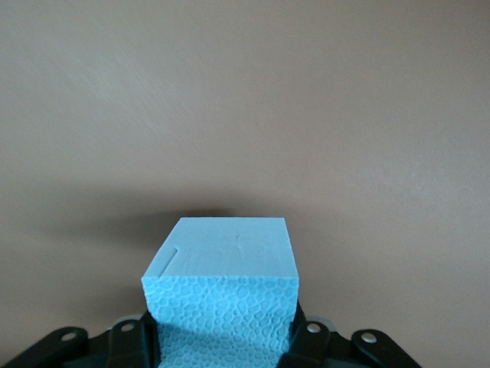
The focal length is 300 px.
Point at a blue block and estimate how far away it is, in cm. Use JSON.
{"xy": [220, 281], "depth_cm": 12.9}
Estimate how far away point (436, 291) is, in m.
0.22
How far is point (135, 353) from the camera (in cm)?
9.2
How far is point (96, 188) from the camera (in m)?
0.17
